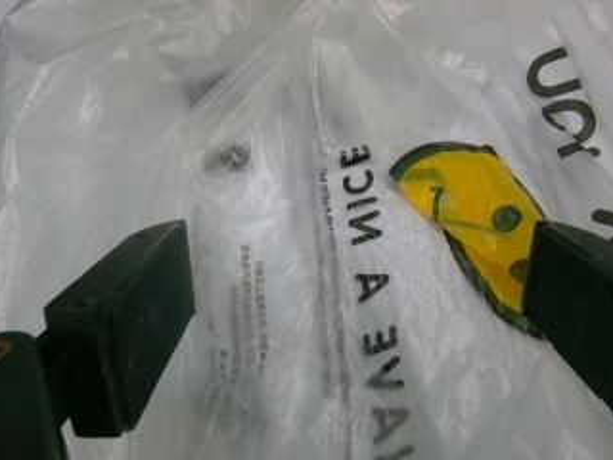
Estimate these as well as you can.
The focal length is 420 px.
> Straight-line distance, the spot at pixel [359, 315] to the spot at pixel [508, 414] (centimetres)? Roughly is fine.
I'd say 6 cm.
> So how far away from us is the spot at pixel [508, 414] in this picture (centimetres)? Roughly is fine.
14 cm.
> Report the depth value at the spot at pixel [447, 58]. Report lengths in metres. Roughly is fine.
0.21 m.
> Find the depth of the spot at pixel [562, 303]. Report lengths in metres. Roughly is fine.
It's 0.08 m away.
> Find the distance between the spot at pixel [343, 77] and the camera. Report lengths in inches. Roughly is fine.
8 in, roughly.
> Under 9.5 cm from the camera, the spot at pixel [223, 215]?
No
